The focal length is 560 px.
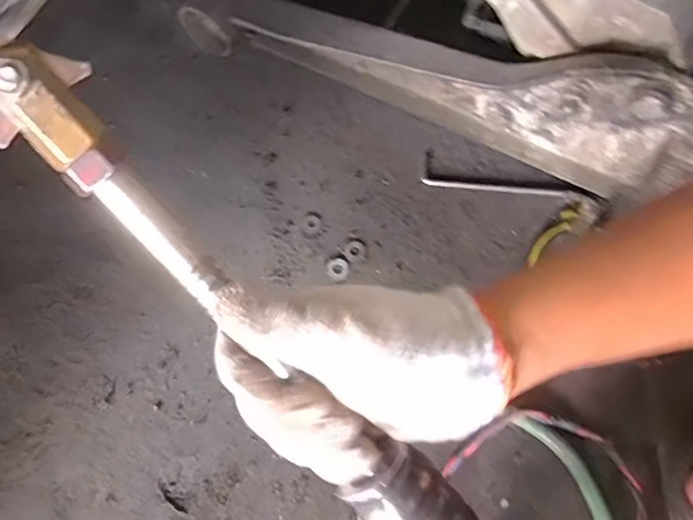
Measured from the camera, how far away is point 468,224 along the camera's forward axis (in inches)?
26.01

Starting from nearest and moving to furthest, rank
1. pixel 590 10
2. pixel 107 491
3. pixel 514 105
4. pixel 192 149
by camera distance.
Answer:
pixel 590 10 → pixel 107 491 → pixel 514 105 → pixel 192 149

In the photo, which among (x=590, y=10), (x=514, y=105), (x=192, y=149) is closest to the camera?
(x=590, y=10)

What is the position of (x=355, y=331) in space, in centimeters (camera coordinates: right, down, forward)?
(0.3, 2.8, 22.2)

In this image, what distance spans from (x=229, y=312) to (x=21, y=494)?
0.51m

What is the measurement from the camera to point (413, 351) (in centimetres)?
22.3

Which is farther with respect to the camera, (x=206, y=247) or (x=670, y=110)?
(x=206, y=247)

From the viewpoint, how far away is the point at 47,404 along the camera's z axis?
0.60m

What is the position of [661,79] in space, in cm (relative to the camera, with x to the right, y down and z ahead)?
(26.7, -15.3, 49.4)

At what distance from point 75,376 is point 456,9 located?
61.4 centimetres

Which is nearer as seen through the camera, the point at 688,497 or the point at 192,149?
the point at 688,497

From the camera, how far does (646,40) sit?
1.637ft

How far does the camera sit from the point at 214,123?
0.71 metres

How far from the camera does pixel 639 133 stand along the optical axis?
0.57 metres

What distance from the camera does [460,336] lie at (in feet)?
0.76

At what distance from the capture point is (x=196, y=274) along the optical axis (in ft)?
0.78

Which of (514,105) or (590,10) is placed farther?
(514,105)

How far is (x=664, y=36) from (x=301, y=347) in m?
0.45

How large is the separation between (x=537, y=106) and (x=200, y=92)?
0.46 metres

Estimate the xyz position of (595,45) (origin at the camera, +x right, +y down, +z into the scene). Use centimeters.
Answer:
(22.8, -19.7, 53.2)

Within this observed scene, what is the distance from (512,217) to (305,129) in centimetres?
27.0

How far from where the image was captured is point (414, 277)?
0.64m
